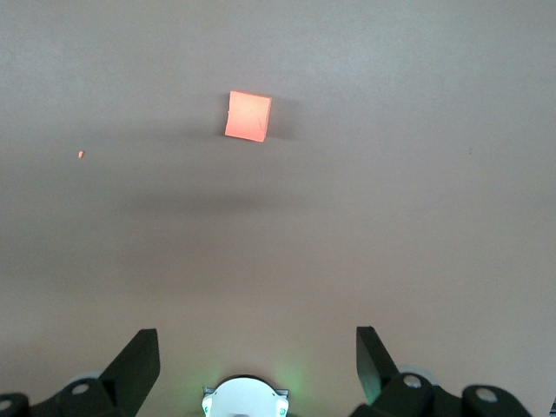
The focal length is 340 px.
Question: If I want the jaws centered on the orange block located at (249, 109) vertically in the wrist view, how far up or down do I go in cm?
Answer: 16.6 centimeters up.

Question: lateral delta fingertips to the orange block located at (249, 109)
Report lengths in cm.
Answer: 2.9 centimeters to the left.

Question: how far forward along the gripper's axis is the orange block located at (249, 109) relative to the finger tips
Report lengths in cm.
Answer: 33.7 centimeters.

